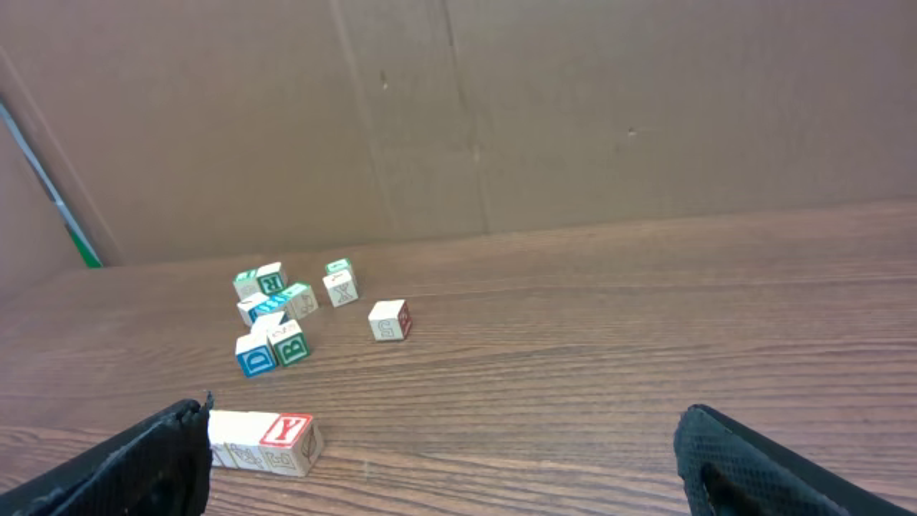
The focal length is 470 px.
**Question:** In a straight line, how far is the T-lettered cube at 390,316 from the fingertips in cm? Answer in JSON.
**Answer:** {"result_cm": 36.5}

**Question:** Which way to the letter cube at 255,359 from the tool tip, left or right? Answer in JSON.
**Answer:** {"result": "left"}

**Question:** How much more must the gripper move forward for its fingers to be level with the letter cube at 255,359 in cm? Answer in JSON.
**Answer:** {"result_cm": 29.9}

